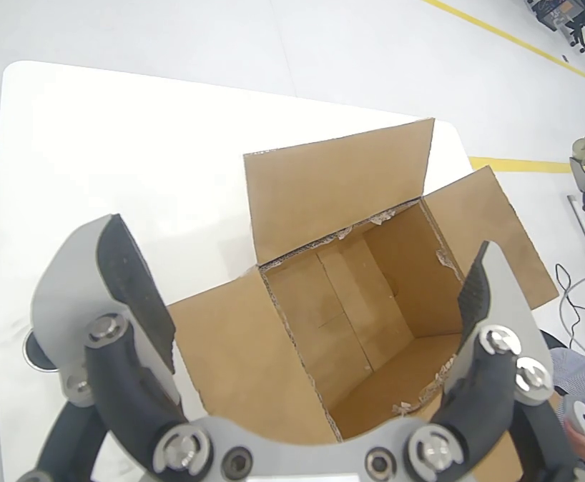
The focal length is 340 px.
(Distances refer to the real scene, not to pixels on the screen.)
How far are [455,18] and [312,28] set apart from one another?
1841 millimetres

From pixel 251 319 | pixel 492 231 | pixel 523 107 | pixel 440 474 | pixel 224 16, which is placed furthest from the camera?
pixel 523 107

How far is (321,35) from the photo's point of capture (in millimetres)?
1835

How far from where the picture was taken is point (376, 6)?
2215 mm

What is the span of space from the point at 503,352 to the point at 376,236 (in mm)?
536

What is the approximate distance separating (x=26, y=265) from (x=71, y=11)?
50.13 inches

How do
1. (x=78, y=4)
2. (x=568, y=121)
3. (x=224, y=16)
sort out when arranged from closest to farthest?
(x=78, y=4) → (x=224, y=16) → (x=568, y=121)

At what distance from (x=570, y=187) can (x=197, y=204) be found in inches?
140.56

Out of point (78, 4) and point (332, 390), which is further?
point (78, 4)

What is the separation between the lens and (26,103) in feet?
1.527

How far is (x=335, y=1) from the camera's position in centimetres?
200.6

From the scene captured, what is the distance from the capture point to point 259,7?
5.486 ft

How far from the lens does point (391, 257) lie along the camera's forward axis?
604mm

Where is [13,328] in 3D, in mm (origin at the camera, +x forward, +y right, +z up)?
(389, -309, -97)

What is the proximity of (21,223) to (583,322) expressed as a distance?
297.8 cm

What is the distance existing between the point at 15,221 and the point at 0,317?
0.371ft

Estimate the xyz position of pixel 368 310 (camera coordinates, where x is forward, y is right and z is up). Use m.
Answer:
(0.597, 0.134, -0.122)

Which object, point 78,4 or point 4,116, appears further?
point 78,4

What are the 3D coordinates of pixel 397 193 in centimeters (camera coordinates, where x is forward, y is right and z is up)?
(47.1, 14.8, 6.7)

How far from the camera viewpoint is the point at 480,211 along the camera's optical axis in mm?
514

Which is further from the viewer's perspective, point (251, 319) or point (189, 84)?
point (189, 84)

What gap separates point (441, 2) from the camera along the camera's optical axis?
9.058 feet

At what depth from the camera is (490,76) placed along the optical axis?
2.761 m
